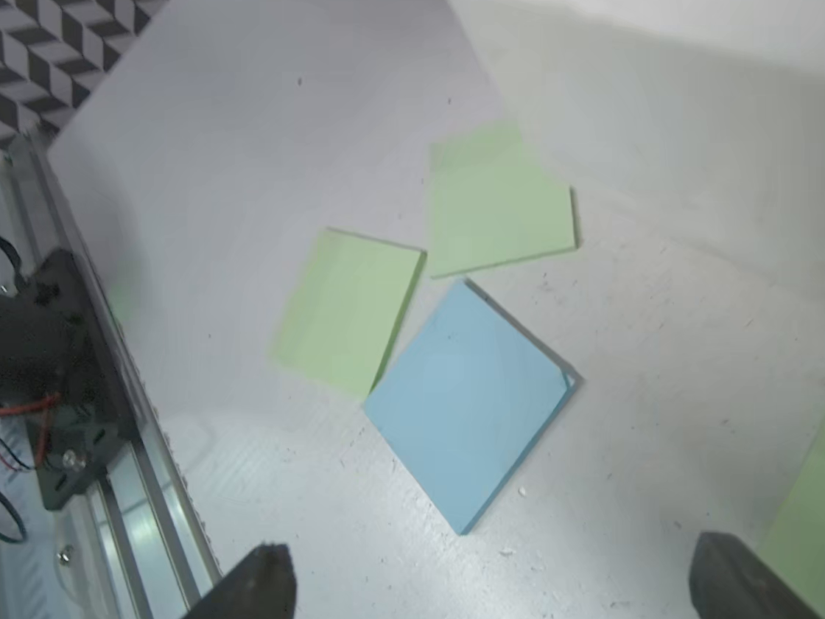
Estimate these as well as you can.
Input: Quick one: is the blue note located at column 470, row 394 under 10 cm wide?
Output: Yes.
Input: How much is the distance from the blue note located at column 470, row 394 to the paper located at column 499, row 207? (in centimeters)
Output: 9 cm.
